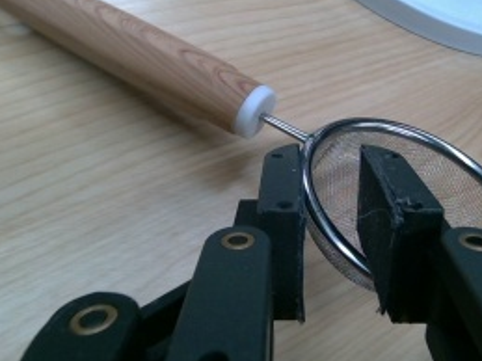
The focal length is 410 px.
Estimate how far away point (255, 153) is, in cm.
14.2
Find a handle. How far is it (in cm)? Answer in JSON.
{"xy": [190, 82], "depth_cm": 11.9}
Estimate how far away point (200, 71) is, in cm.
12.0
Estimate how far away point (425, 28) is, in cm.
20.8
